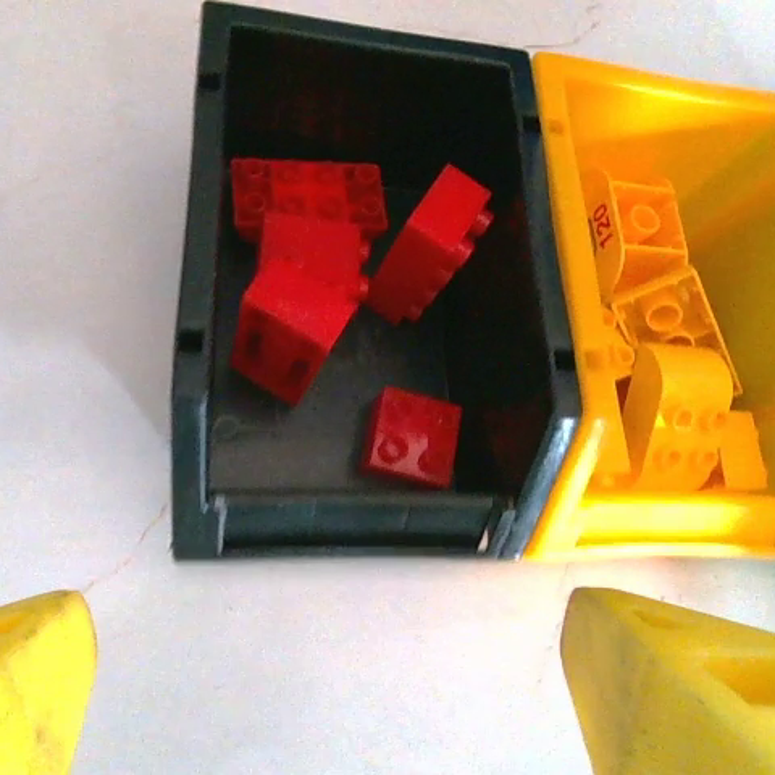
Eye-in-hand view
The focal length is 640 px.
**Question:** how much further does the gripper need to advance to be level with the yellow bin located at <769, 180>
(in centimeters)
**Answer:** approx. 20.0 cm

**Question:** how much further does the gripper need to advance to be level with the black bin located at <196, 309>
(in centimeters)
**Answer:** approx. 9.9 cm

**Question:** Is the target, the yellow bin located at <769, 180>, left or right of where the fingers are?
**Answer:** right

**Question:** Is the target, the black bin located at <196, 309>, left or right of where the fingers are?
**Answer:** left

